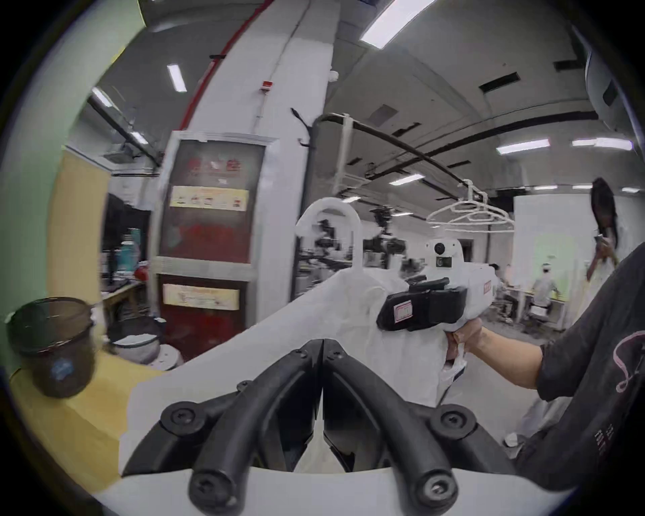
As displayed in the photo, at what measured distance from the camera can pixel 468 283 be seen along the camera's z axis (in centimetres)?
18.5

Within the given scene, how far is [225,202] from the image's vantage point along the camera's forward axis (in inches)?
36.59

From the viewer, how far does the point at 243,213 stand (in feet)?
3.190

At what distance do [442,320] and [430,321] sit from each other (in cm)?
1.4

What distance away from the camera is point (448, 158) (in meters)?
4.201

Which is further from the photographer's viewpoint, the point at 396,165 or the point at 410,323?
the point at 396,165

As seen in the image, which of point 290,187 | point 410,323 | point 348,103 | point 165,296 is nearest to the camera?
point 410,323

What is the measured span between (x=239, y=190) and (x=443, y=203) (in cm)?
738.7

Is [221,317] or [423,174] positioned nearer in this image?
[221,317]

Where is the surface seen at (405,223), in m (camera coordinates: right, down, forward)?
(2.898, -1.214, 6.172)

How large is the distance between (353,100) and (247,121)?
3.600 metres

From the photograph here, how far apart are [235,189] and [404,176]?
566.6cm

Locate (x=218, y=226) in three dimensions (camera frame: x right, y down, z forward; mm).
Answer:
(-566, -177, 931)

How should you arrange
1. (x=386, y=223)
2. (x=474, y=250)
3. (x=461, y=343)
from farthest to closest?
1. (x=474, y=250)
2. (x=386, y=223)
3. (x=461, y=343)

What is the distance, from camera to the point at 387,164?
16.667 feet

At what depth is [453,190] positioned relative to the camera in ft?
17.010

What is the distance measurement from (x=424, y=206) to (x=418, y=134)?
3060mm

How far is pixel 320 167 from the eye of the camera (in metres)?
5.827

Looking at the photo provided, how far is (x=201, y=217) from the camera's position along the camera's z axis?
0.891 m

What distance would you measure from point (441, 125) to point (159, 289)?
5791 millimetres

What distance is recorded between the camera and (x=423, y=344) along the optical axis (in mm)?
185

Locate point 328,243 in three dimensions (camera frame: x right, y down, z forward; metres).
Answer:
(0.088, -0.229, 2.771)
